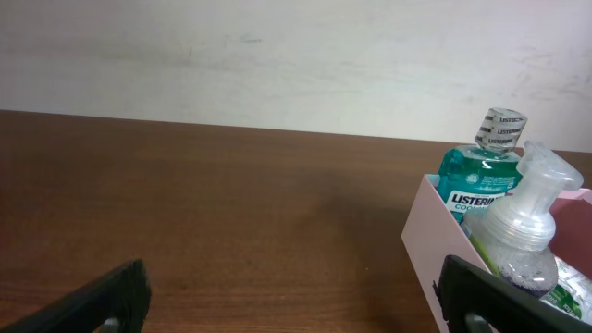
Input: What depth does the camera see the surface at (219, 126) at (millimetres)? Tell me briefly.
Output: It's roughly 615 millimeters from the lens.
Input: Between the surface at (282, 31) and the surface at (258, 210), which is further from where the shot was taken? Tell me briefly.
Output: I think the surface at (282, 31).
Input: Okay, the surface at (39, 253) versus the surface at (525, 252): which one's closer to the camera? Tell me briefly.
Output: The surface at (525, 252), I think.
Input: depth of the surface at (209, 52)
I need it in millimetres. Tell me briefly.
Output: I'd estimate 548 millimeters.
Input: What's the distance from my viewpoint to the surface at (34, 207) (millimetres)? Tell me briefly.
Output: The surface at (34, 207) sits about 351 millimeters away.
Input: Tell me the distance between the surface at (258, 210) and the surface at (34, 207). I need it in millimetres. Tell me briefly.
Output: 263 millimeters
